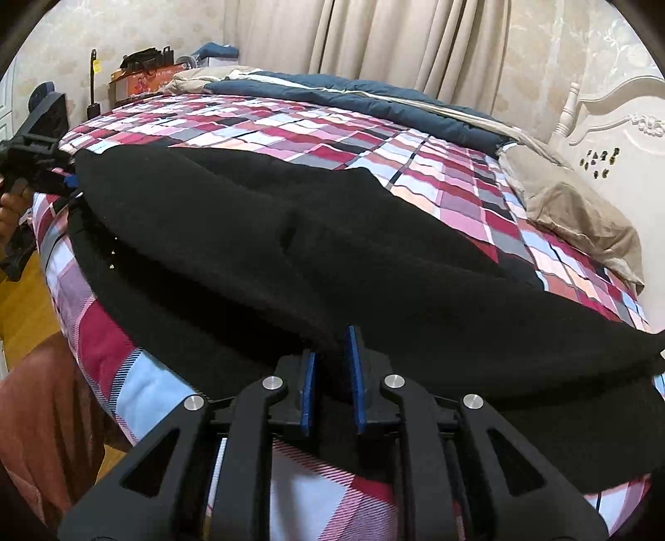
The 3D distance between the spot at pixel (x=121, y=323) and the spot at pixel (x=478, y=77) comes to 1769 millimetres.
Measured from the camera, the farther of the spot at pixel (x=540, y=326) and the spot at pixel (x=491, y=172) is the spot at pixel (x=491, y=172).
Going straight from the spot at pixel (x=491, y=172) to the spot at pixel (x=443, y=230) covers 538 millimetres.
